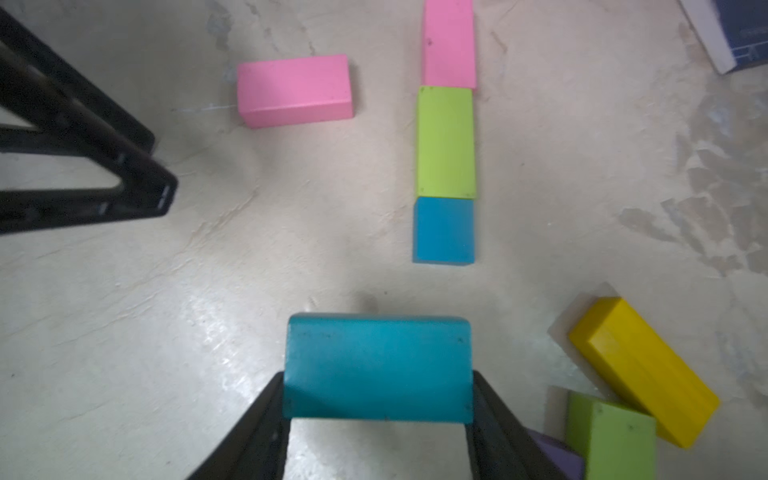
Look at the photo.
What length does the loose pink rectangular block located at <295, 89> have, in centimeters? Roughly 6.1 cm.
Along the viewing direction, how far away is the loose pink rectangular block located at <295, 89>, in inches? About 5.8 in from the camera.
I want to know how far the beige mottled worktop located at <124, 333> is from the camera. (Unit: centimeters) The beige mottled worktop located at <124, 333> sits about 13.3 cm away.
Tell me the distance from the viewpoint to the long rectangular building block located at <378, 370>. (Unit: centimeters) The long rectangular building block located at <378, 370> sits about 8.8 cm away.
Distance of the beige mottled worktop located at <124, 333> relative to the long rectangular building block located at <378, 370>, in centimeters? They're about 13.3 cm apart.
